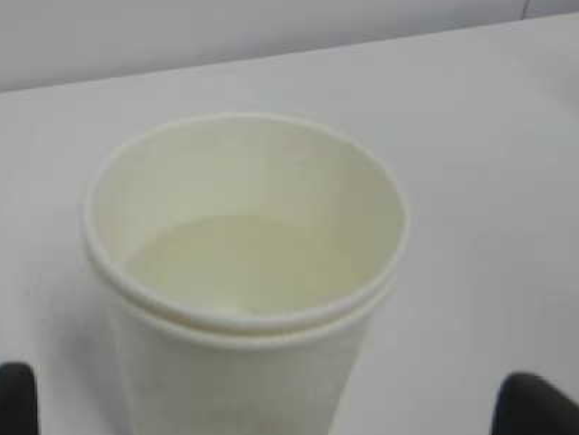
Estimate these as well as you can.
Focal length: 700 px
does the paper cup at pixel (x=247, y=326) exceed 53 mm in distance from the camera
(Y/N) -> Y
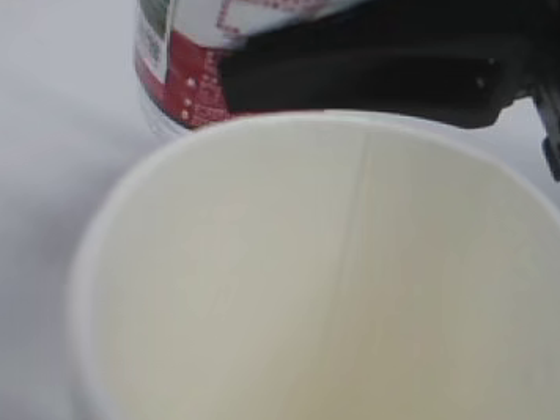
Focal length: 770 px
does the spot at pixel (x=458, y=175) exceed 200 mm in distance from the camera
(Y/N) -> N
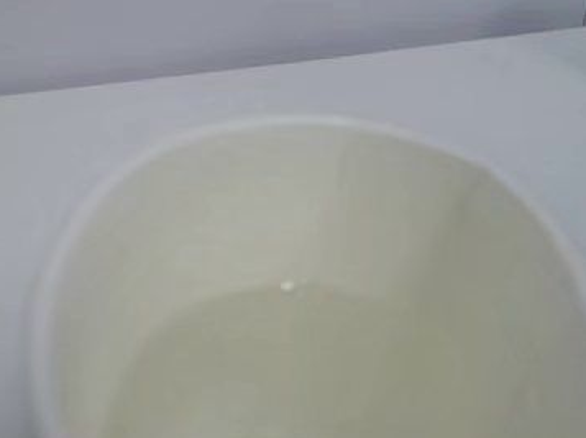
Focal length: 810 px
does the spot at pixel (x=463, y=17) exceed 1000 mm in distance from the camera
(Y/N) -> N
